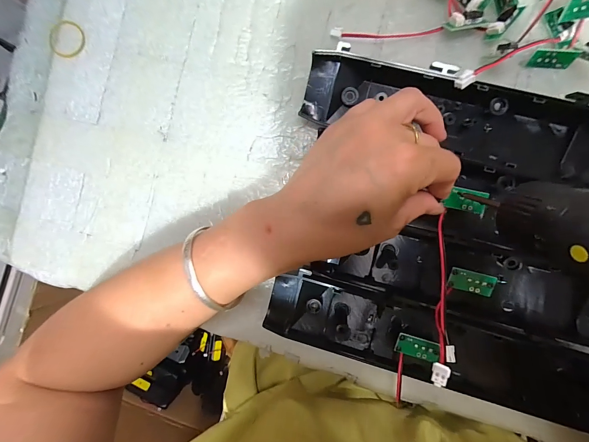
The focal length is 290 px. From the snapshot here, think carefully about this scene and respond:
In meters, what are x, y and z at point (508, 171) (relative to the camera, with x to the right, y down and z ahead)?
(0.154, -0.036, 0.211)

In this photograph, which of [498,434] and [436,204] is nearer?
[436,204]

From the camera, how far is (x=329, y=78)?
0.221 m

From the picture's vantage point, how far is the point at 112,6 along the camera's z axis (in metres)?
0.250

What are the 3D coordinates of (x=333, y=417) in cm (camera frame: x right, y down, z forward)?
(2.9, 14.3, 21.3)

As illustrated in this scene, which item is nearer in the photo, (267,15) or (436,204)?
(436,204)

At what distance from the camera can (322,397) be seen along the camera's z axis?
243 millimetres

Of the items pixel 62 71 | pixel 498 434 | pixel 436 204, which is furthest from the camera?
pixel 62 71

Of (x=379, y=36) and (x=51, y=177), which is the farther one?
(x=51, y=177)

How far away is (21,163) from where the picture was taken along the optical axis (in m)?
0.257

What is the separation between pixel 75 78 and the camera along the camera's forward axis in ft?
0.829

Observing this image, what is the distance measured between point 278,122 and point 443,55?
137mm

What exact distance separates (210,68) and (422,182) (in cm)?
19.8

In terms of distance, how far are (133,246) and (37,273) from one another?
9.4 cm

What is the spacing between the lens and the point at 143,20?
0.249 metres

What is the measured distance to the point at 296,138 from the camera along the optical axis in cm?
23.8

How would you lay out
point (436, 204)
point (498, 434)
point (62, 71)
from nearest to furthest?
point (436, 204), point (498, 434), point (62, 71)

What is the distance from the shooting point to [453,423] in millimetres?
235

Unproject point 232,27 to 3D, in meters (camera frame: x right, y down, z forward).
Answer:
(-0.052, -0.160, 0.243)

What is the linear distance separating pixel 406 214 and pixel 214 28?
21.6 cm

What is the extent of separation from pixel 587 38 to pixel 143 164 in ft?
1.151

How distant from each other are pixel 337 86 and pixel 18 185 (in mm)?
288

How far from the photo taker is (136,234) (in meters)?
0.252
